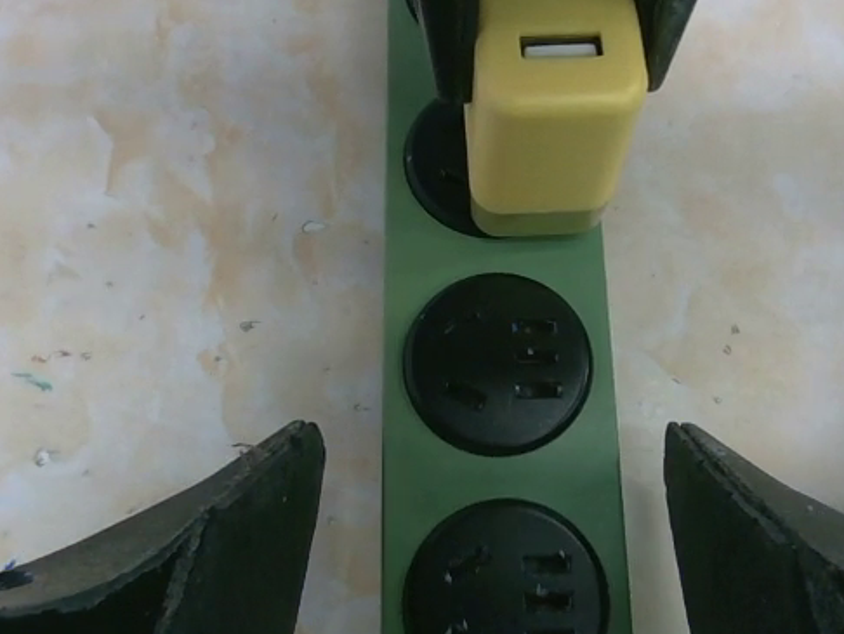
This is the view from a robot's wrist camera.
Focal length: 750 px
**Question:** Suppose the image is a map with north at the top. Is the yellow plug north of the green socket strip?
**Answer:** Yes.

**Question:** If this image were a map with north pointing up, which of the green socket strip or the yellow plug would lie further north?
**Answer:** The yellow plug.

